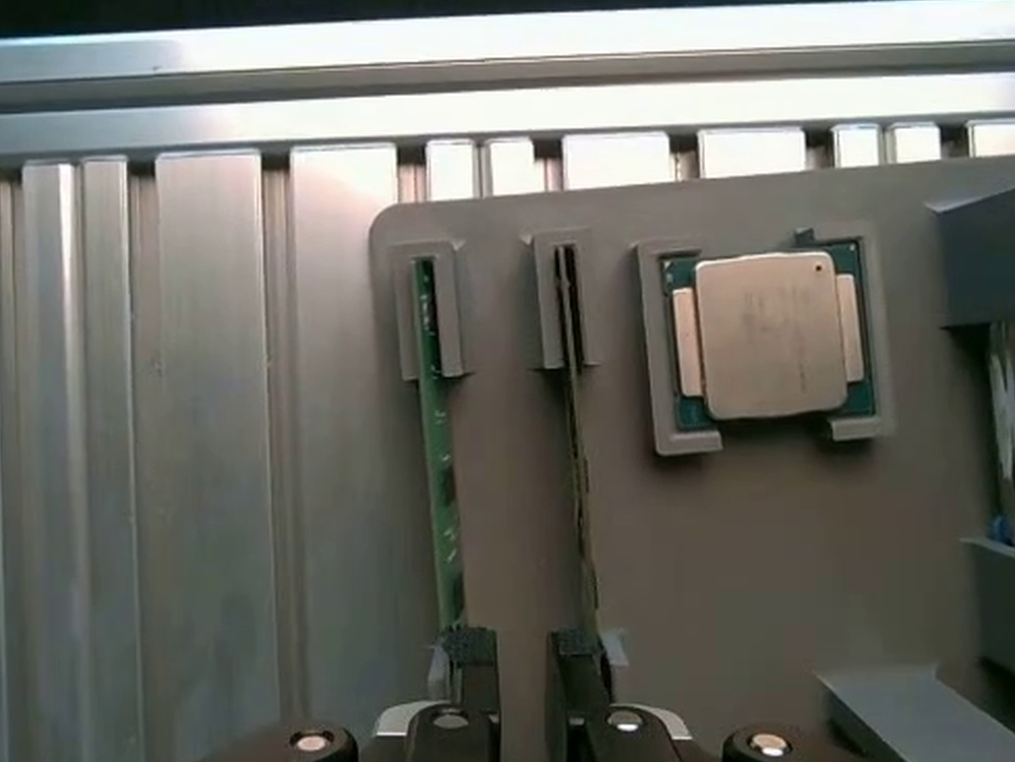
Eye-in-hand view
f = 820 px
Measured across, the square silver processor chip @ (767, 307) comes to 37 mm.
